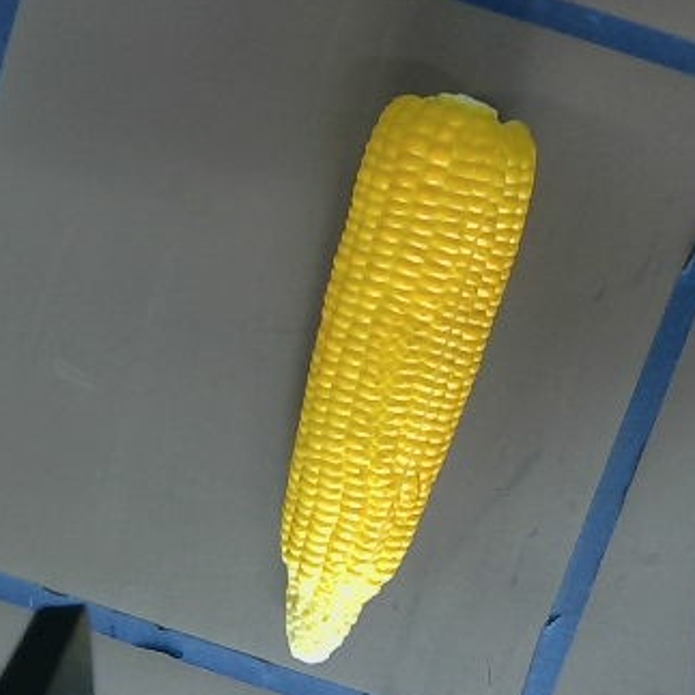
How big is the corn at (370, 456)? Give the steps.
True span ≈ 18.3 cm
Opposite edges: (315, 661), (469, 97)
Span in the image = √((469 - 315)² + (661 - 97)²) = 585 px
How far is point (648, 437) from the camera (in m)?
0.33
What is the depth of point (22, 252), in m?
0.33
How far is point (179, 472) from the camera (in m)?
0.34
